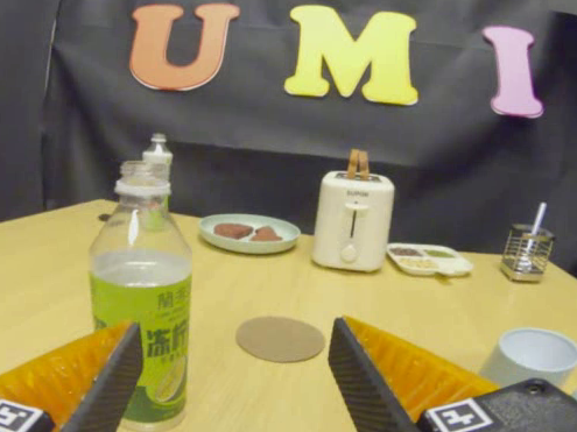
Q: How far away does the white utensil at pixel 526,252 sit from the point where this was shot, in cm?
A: It's about 60.0 centimeters away.
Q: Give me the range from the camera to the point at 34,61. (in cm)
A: Depth: 79.5 centimeters.
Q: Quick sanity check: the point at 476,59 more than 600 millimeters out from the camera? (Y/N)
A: Y
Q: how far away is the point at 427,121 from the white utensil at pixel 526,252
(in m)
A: Roughly 0.458 meters in a straight line.
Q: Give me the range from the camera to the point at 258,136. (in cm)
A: It's about 90.8 centimeters away.
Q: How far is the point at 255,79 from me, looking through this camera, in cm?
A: It's about 89.7 centimeters away.
